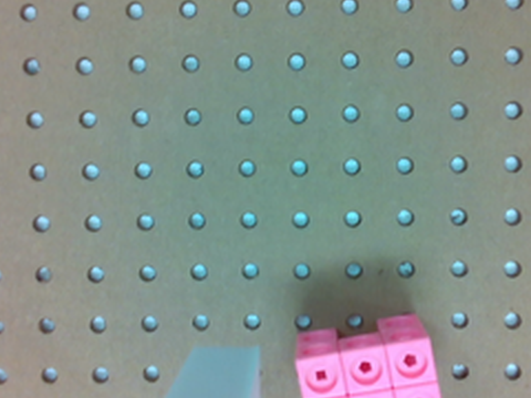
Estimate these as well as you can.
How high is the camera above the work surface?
32.5 cm
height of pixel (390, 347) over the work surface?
3.9 cm
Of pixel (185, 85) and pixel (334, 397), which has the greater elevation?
Pixel (334, 397)
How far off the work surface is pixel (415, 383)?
4.0 cm
